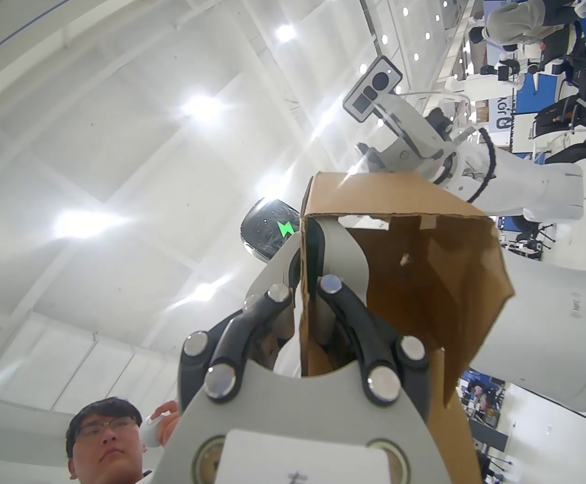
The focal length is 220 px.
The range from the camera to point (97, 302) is 296.1 cm.
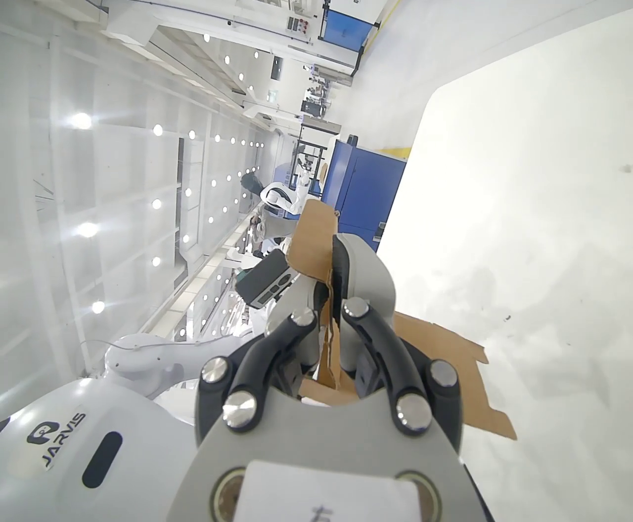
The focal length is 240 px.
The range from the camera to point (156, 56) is 360.9 cm.
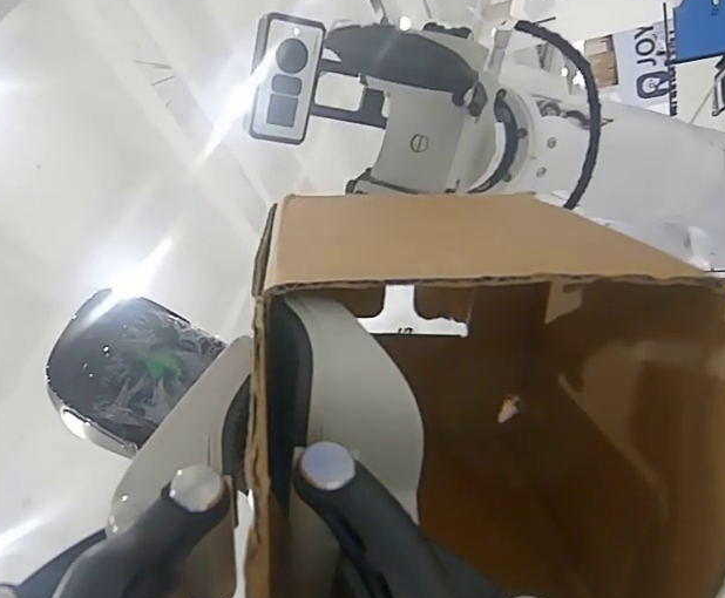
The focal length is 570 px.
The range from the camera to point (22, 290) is 302.5 cm.
